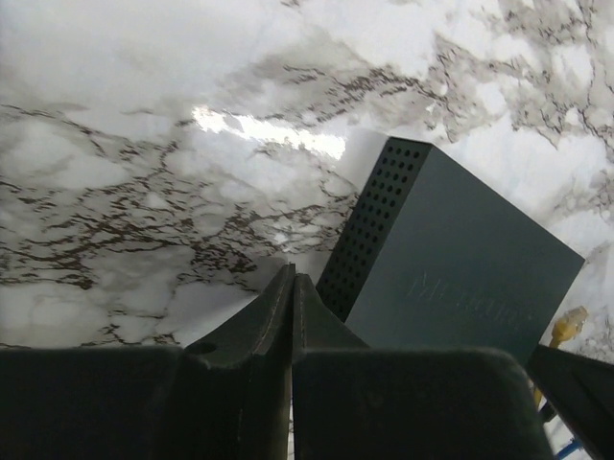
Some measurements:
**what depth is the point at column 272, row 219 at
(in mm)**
142 mm

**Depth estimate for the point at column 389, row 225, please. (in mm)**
141 mm

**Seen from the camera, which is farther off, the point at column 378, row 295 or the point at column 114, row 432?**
the point at column 378, row 295

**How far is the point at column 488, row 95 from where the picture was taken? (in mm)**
175 mm

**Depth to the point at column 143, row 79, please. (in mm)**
107 mm

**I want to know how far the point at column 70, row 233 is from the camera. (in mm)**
110 mm

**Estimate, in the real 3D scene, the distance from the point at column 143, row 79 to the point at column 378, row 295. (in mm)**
109 mm

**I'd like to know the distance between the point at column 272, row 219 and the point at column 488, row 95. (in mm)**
120 mm

